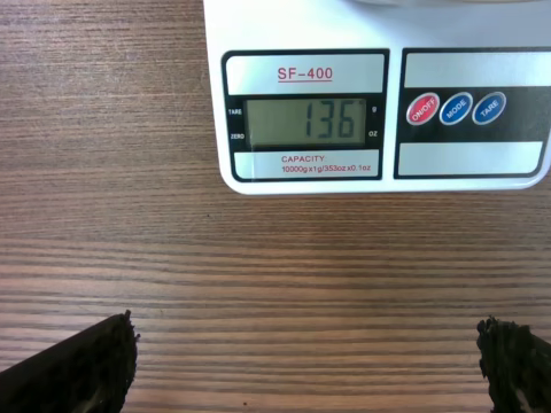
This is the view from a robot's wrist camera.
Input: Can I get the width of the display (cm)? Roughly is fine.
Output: 2 centimetres
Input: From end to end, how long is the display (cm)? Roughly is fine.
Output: 5 centimetres
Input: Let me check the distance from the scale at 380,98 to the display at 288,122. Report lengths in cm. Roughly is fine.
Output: 4 centimetres
